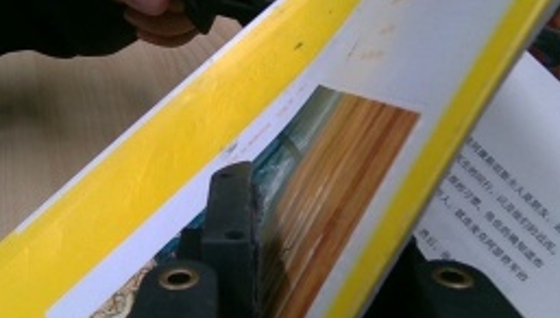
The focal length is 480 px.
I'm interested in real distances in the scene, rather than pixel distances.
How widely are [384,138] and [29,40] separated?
27.2 cm

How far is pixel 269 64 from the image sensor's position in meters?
0.159

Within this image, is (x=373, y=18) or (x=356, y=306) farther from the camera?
(x=373, y=18)

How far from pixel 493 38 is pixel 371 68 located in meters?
0.030

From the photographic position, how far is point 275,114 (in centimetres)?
13.8

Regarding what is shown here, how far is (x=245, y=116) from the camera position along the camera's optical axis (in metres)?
0.147

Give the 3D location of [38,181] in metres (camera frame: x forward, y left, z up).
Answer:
(0.296, 0.157, -0.015)

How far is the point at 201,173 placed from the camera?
141 millimetres

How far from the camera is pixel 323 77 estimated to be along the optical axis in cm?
12.7

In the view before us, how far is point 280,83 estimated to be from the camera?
0.482 feet

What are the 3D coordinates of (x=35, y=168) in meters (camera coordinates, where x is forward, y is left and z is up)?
(0.305, 0.163, -0.007)

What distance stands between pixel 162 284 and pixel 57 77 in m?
0.364

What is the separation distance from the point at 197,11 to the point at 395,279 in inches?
6.50

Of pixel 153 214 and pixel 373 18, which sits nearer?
pixel 373 18

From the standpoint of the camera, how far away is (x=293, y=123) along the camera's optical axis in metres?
0.126

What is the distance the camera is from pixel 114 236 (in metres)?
0.147

